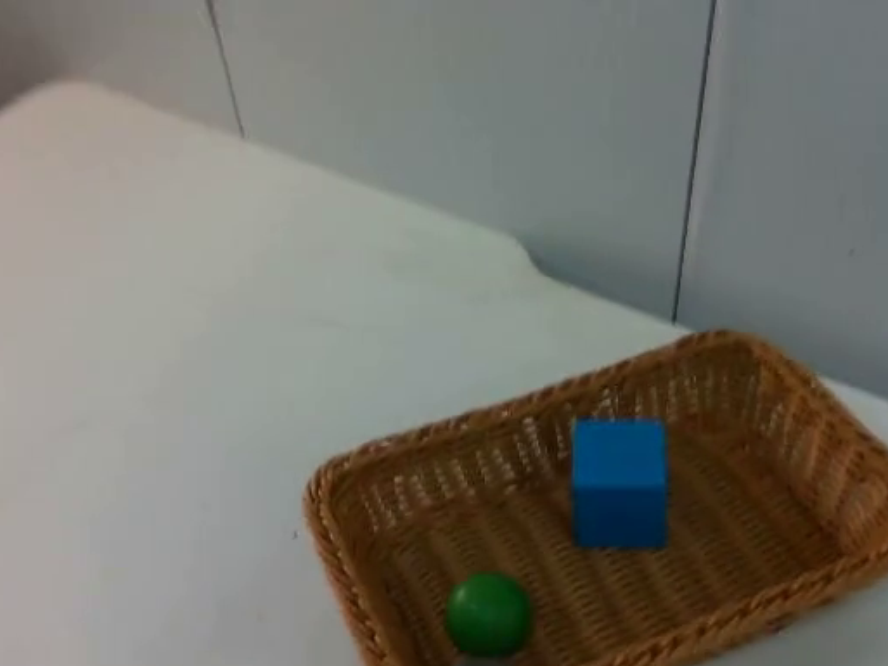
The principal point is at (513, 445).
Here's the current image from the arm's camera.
I need the 3D location of the green ball in the camera's coordinate frame (x forward, y right, z up). What is it in inches?
Answer: 20.8, -0.5, -3.2
